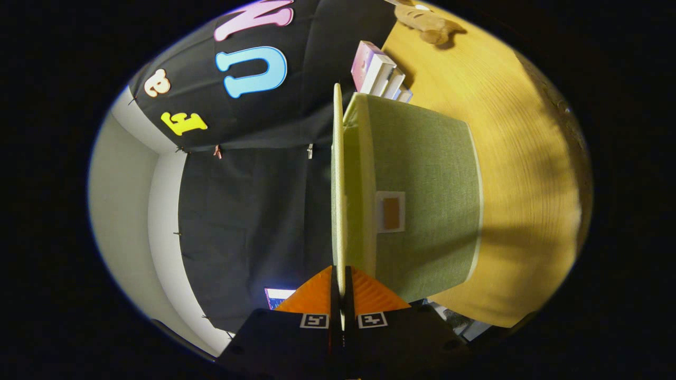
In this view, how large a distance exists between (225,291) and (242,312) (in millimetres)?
216

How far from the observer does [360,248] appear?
15.0 centimetres

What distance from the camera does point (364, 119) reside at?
14.9cm

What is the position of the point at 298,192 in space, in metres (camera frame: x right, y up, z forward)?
(-0.267, 0.028, 1.022)

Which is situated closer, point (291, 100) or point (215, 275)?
point (291, 100)

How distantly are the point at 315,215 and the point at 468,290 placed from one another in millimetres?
901

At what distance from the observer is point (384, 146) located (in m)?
0.153

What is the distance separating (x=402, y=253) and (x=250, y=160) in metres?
1.154

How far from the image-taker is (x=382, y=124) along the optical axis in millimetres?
153

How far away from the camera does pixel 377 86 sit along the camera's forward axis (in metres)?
0.289

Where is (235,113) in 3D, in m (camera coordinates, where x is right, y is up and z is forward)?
(-0.586, 0.526, 0.706)

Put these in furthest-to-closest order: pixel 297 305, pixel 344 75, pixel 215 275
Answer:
pixel 215 275 > pixel 344 75 > pixel 297 305

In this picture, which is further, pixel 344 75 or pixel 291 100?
pixel 291 100

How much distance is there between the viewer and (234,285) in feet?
2.806

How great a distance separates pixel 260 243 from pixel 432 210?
1029mm

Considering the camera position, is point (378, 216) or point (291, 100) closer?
point (378, 216)

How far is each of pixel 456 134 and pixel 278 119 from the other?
0.946 metres

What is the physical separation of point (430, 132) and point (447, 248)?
15.7cm

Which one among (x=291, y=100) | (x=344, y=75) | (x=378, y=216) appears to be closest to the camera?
(x=378, y=216)

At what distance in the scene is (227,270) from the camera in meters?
0.871

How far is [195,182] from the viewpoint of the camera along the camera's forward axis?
3.119 feet

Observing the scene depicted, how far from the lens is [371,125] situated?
15.0 centimetres

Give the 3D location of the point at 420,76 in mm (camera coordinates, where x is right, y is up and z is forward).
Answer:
(175, 310, 266)
